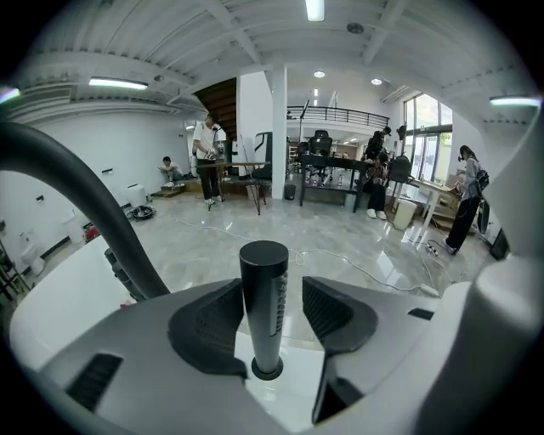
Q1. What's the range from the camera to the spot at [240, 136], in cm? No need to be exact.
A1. 250 cm.

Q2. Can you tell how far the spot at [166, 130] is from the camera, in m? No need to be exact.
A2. It's 2.95 m away.

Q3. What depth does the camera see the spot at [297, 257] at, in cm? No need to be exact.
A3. I'd estimate 114 cm.

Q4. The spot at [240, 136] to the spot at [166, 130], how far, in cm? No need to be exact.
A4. They're about 293 cm apart.

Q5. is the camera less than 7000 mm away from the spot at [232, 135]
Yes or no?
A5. Yes.

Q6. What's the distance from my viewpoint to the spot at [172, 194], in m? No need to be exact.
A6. I'd say 2.93 m.

